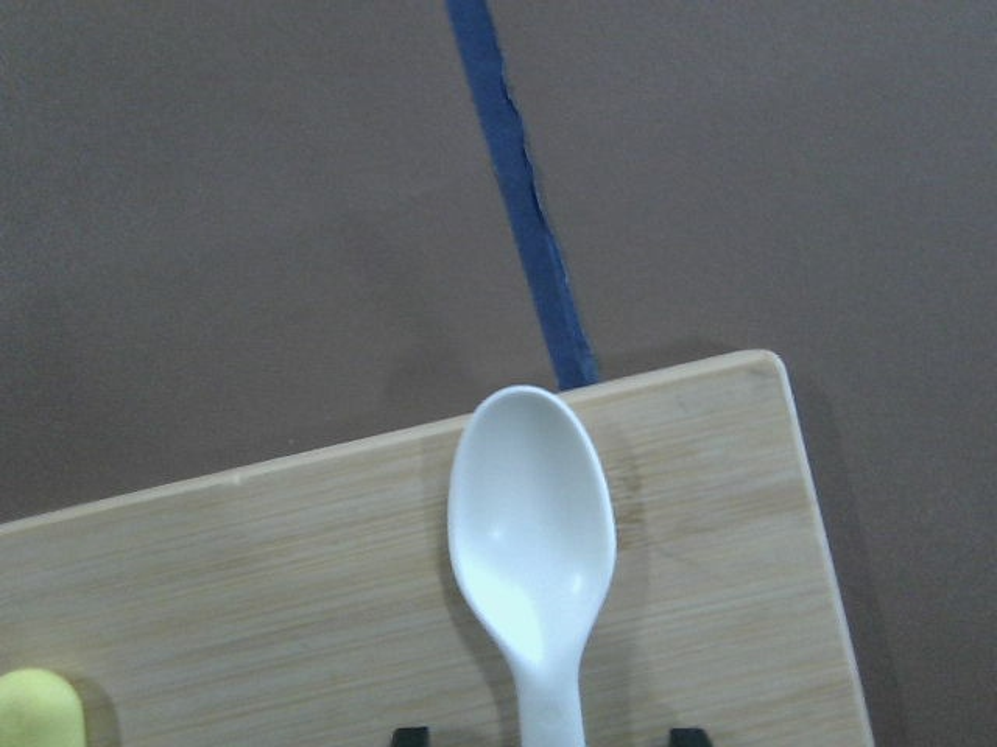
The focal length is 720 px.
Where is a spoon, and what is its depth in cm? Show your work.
Pixel: (530, 537)
Endpoints: (452, 566), (614, 566)
Span in the image = 614 - 452 = 162 px
Physical span ≈ 3.2 cm
Distance = focal length × physical span / span in the image = 720 × 3.2 / 162 = 14.2 cm
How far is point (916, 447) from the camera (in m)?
0.169
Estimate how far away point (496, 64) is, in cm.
17.2
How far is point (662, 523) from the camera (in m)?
0.153
